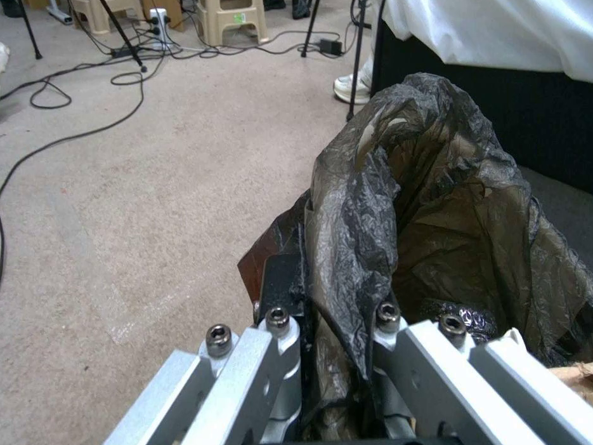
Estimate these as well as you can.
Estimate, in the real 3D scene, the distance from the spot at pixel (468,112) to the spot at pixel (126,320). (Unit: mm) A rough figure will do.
629
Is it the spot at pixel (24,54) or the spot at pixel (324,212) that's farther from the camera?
spot at pixel (24,54)
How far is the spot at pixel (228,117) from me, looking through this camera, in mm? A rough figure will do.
1168
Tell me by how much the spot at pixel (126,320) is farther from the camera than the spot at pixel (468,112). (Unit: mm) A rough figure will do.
420
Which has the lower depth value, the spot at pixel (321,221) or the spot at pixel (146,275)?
spot at pixel (321,221)
